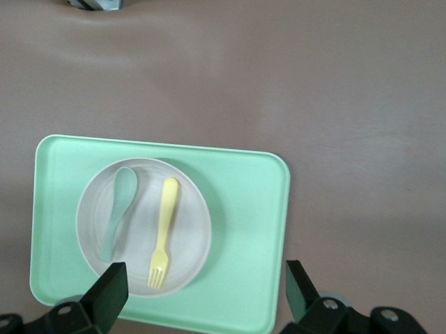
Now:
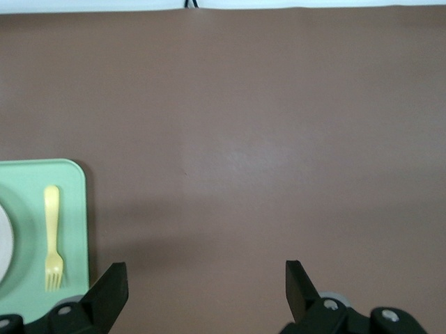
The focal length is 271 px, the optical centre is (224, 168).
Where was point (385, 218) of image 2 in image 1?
out of view
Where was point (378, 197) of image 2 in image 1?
out of view
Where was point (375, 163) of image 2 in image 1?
out of view
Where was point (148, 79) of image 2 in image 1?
[376, 60]
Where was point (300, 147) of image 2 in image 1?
out of view
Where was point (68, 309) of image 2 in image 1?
on the gripper
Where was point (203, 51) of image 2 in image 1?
out of view
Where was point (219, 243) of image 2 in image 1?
[435, 278]
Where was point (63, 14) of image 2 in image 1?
out of view
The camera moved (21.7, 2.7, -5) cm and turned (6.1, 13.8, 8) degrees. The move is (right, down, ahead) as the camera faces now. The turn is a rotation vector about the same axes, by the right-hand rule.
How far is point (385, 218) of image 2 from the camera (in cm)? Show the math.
Match in image 1: out of view, so can't triangulate
Depth by eye ≈ 47.8 cm
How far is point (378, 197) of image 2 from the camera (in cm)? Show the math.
Match in image 1: out of view, so can't triangulate
Depth by eye ≈ 47.9 cm
